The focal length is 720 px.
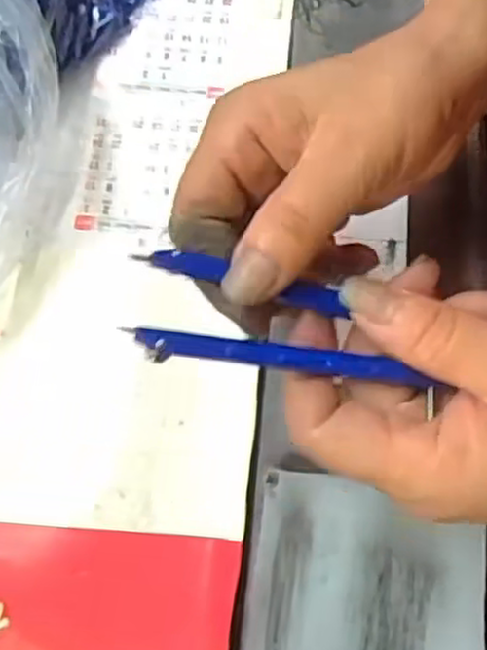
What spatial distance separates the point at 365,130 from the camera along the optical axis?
218mm

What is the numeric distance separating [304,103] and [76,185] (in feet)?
0.50

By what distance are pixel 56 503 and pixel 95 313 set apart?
0.08 meters

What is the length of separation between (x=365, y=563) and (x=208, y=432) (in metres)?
0.08

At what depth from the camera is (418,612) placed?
299mm

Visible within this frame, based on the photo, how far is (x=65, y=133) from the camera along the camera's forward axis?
0.35 meters

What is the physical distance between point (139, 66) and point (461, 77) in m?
0.18

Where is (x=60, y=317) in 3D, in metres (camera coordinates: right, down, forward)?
(-0.081, -0.005, 0.337)

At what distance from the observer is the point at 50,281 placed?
0.34 meters

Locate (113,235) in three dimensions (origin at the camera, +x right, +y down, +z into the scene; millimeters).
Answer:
(-59, -43, 339)

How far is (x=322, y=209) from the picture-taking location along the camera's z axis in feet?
0.71

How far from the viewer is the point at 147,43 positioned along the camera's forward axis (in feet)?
1.16

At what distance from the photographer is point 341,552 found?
30.3 centimetres

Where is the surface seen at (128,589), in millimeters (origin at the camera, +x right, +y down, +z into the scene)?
(-45, 104, 314)

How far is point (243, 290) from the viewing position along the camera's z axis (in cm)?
21.9

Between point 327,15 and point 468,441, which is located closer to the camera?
point 468,441

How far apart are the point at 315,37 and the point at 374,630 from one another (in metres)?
0.27

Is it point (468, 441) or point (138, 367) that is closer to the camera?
point (468, 441)

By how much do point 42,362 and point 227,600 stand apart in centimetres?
12.7

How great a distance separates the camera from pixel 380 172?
0.22 metres
